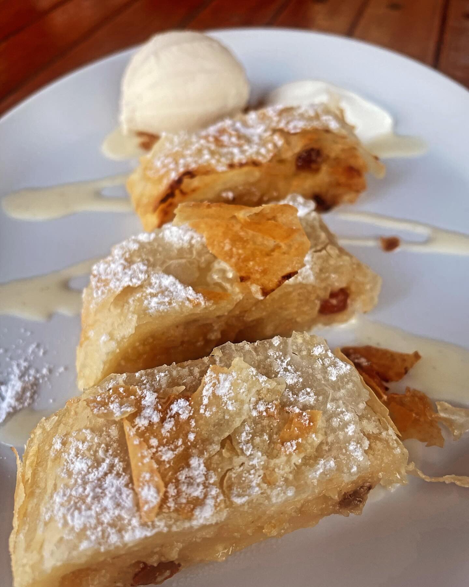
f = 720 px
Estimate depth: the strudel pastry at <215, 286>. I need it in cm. 21.1
